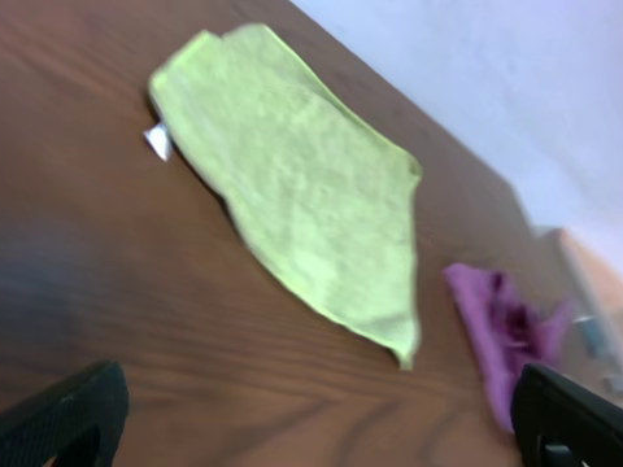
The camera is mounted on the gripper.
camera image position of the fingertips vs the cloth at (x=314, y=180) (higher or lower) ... lower
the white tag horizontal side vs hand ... left
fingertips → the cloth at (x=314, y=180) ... 32.3 centimetres
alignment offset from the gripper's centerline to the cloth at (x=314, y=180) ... left by 0.1 centimetres; down by 6.1 centimetres
